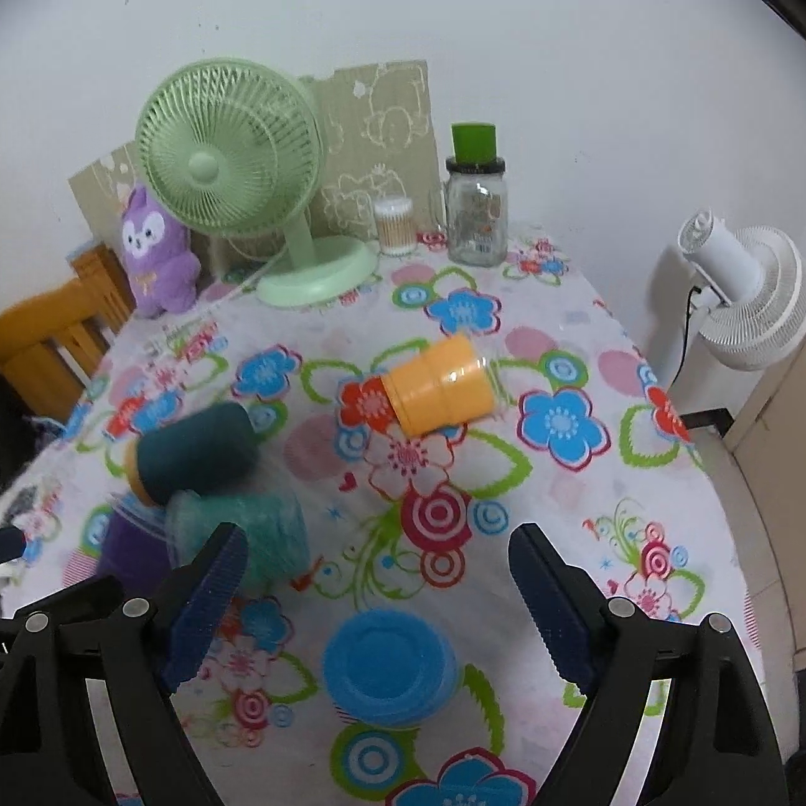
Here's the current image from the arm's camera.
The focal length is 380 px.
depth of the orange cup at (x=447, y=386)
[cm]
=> 26.6 centimeters
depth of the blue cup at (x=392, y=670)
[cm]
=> 13.7 centimeters
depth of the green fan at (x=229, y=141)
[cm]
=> 25.6 centimeters
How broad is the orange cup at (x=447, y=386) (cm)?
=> 7.5 centimeters
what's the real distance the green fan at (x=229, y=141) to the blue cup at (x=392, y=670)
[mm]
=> 402 millimeters
